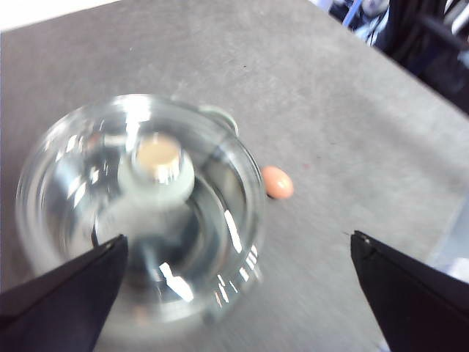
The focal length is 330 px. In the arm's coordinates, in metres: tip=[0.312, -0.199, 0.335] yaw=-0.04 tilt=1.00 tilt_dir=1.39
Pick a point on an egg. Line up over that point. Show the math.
Egg: pixel (279, 183)
Spot straight below the gripper: below the picture
Gap right in the picture ≈ 0.122 m
Gap up in the picture ≈ 0.237 m
Picture right, in the arm's axes = (cos(yaw), sin(yaw)) = (cos(-0.04), sin(-0.04)) = (0.999, -0.040)
Picture up, in the arm's axes = (-sin(yaw), cos(yaw)) = (0.040, 0.999)
Move = gap right * picture right + gap up * picture up = 0.122 * (0.999, -0.040) + 0.237 * (0.040, 0.999) = (0.131, 0.232) m
New position = tip + move = (0.312, -0.199) + (0.131, 0.232) = (0.443, 0.033) m
Length of the move = sqrt(0.131^2 + 0.232^2) = 0.266 m
Lined up before the move (within 0.02 m)? 0.266 >= 0.02, so no
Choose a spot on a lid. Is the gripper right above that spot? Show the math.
Lid: pixel (154, 170)
Spot straight below the gripper: below the picture
Gap right in the picture ≈ -0.052 m
Gap up in the picture ≈ 0.119 m
Picture right, in the arm's axes = (cos(yaw), sin(yaw)) = (cos(-0.04), sin(-0.04)) = (0.999, -0.040)
Picture up, in the arm's axes = (-sin(yaw), cos(yaw)) = (0.040, 0.999)
Move = gap right * picture right + gap up * picture up = -0.052 * (0.999, -0.040) + 0.119 * (0.040, 0.999) = (-0.047, 0.121) m
New position = tip + move = (0.312, -0.199) + (-0.047, 0.121) = (0.265, -0.078) m
Length of the move = sqrt((-0.047)^2 + 0.121^2) = 0.130 m
Lined up (within 0.02 m)? 0.130 >= 0.02, so no
